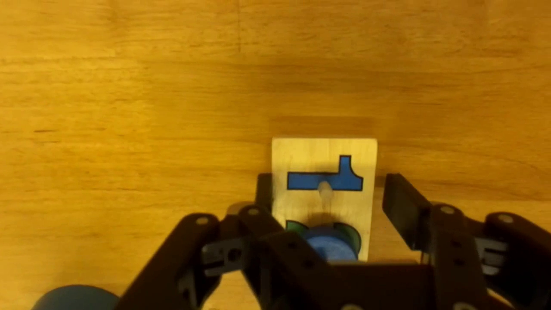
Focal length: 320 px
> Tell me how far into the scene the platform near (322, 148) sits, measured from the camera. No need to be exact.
16cm
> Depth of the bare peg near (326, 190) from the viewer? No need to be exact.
16cm
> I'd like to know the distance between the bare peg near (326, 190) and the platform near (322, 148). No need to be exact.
2cm
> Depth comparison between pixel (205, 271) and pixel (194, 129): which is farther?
Pixel (194, 129)
